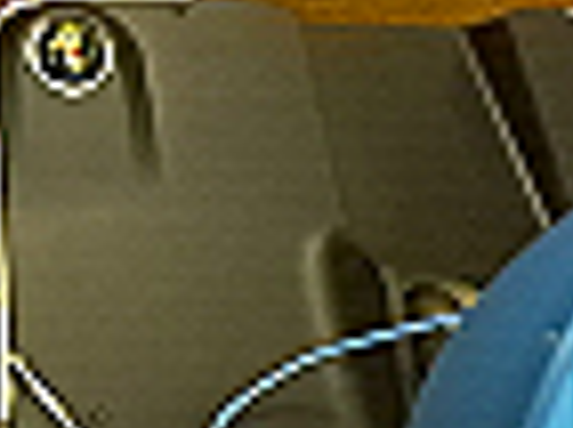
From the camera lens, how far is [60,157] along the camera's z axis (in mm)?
449

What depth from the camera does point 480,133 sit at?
62.1 centimetres

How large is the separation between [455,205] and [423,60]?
14.5 cm

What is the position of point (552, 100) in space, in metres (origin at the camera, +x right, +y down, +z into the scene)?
(0.218, -0.092, 0.613)

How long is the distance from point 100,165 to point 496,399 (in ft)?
1.208

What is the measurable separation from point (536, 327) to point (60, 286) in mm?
338

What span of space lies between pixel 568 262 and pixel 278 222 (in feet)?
1.155

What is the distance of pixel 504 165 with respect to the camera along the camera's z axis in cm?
61.2

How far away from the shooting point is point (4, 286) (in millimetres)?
409

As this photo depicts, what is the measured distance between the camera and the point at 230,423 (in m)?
0.411

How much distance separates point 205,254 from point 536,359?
33.7cm

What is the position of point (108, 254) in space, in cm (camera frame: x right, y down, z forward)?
(-10.6, 2.4, 43.3)

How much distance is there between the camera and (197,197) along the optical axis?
1.524 ft

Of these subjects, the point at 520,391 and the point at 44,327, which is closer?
the point at 520,391

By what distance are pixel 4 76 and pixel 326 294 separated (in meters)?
0.243

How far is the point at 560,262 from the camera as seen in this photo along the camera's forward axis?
128 millimetres

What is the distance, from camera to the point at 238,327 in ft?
1.431

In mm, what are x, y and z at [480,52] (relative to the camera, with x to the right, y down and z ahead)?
(171, -143, 662)

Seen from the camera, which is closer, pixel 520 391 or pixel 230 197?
pixel 520 391

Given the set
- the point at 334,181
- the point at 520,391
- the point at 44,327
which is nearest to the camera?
the point at 520,391

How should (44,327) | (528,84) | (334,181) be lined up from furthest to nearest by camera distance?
(528,84) > (334,181) > (44,327)

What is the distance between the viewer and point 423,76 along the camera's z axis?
0.636 meters

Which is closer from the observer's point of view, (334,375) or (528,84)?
(334,375)
